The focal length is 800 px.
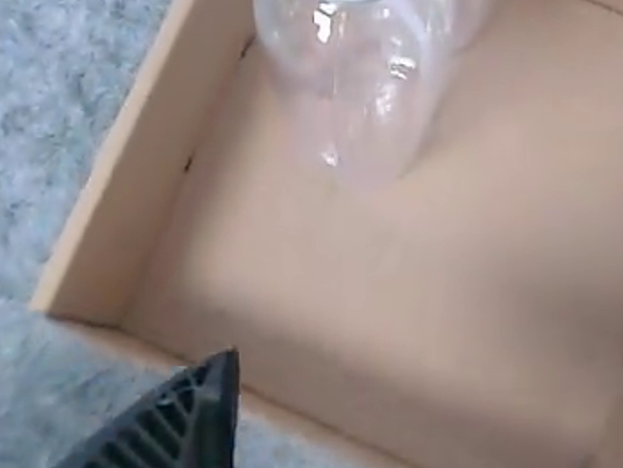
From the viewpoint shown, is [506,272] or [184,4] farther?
[506,272]

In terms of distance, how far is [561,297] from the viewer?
0.235 metres

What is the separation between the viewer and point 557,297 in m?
0.236

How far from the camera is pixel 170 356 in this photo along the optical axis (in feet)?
0.763

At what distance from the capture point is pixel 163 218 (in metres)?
0.244

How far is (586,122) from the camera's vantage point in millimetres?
245

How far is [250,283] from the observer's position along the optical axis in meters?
0.241

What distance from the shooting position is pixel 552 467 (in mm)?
224

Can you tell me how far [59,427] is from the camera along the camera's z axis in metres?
0.237

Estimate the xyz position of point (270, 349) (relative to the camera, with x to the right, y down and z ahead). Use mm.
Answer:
(-12, 34, 236)

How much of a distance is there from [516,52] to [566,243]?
6.2 cm

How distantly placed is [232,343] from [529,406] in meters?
0.088

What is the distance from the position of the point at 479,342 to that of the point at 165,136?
107 mm

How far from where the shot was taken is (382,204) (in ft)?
0.803

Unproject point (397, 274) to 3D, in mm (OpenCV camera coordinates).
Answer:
(26, 12, 240)

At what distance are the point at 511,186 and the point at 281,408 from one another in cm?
9.6

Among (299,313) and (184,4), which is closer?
(184,4)

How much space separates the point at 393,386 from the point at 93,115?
0.416 ft

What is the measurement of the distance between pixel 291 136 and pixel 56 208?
76 mm

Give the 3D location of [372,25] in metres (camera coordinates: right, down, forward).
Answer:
(0.012, -0.041, 0.159)
